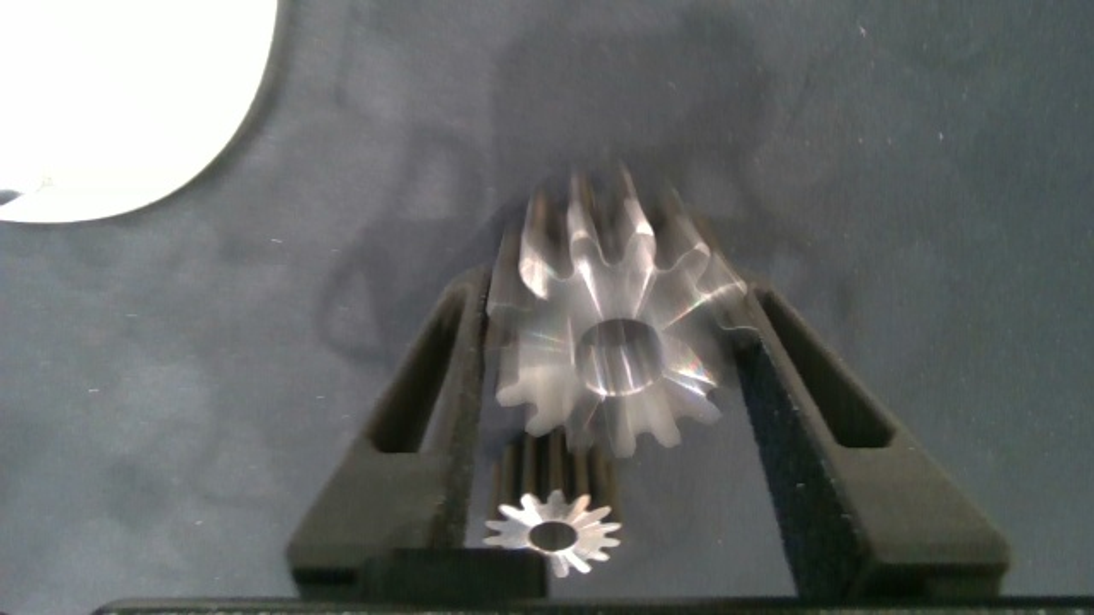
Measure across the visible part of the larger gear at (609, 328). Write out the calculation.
True size ≈ 5.1 cm
Edge pixels: (585, 444), (636, 199)
Size in the image = √((636 - 585)² + (444 - 199)²) = 250 px
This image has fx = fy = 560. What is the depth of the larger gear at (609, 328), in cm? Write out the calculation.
Distance = focal length × true size / size in the image = 560 × 5.1 / 250 = 11.4 cm
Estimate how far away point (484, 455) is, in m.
0.18
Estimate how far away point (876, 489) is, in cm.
7.0
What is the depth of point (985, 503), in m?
0.20
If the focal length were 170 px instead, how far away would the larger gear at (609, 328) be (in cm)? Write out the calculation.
Distance = focal length × true size / size in the image = 170 × 5.1 / 250 = 3.5 cm
